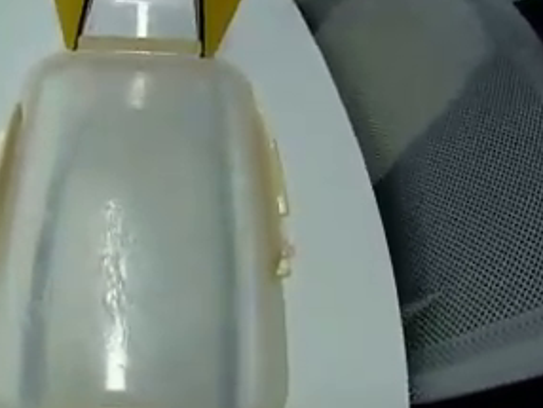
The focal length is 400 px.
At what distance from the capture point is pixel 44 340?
14.6 cm

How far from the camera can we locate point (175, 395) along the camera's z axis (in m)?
0.15

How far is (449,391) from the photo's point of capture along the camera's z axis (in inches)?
8.87

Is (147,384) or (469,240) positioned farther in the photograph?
(469,240)

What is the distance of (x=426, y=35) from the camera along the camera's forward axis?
336 millimetres

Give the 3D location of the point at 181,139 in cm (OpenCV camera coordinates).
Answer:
(-4.7, -3.5, 21.1)

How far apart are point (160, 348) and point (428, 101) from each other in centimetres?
29.4

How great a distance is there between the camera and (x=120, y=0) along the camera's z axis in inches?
14.01

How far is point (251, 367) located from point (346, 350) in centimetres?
7.8

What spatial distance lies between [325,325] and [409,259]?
103 mm

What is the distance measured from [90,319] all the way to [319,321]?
13.5 cm

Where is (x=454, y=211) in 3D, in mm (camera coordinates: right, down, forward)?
(139, 1, 279)

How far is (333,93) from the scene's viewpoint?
359mm

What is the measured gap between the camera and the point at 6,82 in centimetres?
25.9

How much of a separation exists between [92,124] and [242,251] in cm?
10.2

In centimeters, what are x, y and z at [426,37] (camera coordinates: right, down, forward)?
(15.5, -15.5, 33.6)

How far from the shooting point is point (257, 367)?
0.18 metres

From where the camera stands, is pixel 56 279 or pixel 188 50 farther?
pixel 188 50

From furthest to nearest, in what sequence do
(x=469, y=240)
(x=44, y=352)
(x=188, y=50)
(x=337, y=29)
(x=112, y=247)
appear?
(x=337, y=29) > (x=469, y=240) > (x=188, y=50) > (x=112, y=247) > (x=44, y=352)

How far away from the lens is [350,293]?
0.25 meters

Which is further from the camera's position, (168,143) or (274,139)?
(274,139)

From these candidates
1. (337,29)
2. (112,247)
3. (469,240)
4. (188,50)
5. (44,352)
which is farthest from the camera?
(337,29)

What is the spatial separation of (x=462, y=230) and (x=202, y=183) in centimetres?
19.0
